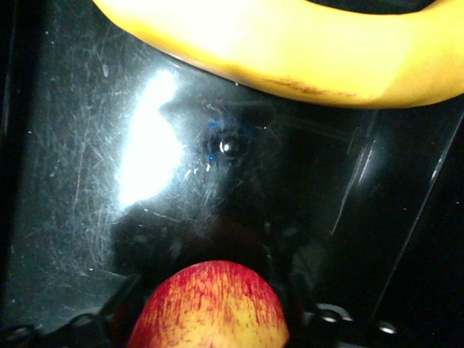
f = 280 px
tool tip to the red-and-yellow apple at pixel 210,304: 6 cm
tool tip to the banana at pixel 290,51: 13 cm
